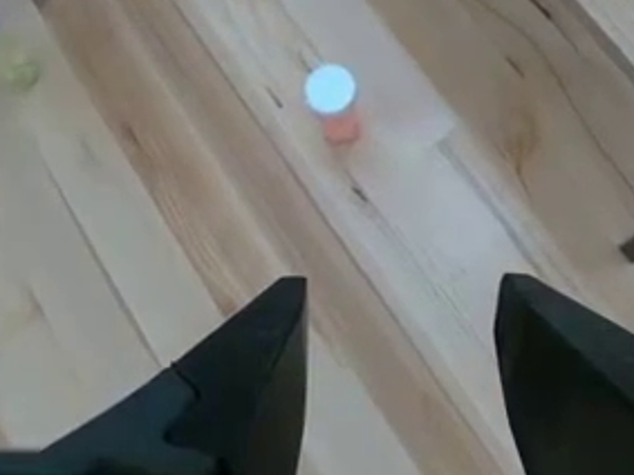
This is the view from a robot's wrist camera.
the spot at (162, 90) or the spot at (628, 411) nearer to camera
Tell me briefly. Looks like the spot at (628, 411).
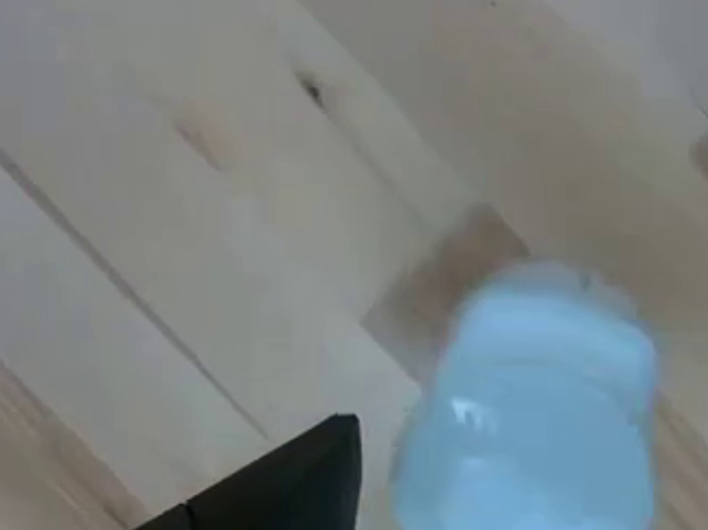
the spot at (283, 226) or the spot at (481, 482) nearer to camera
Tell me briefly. Looks like the spot at (481, 482).
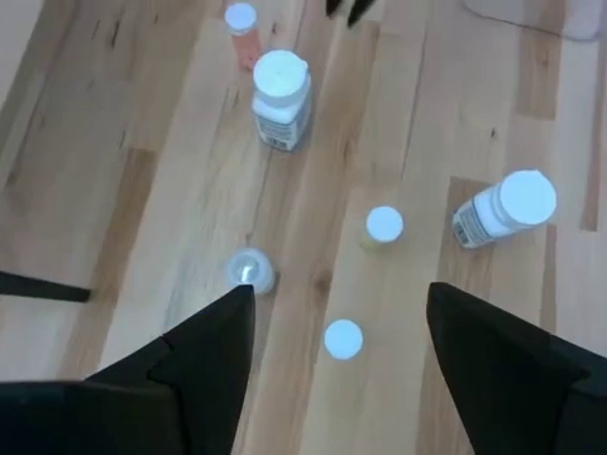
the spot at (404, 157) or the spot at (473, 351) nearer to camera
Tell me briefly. Looks like the spot at (473, 351).
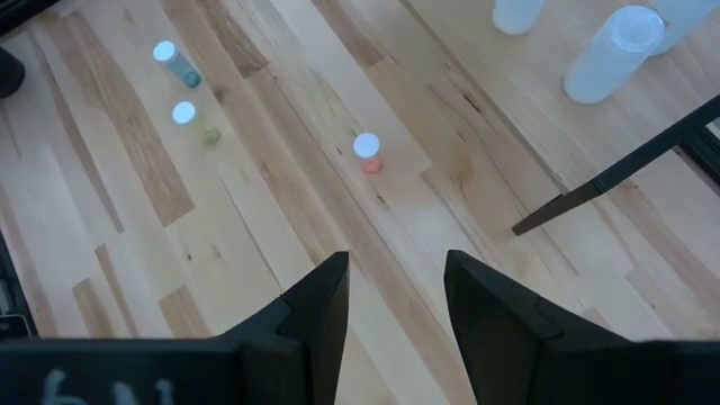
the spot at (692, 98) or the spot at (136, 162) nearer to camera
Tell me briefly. Looks like the spot at (692, 98).
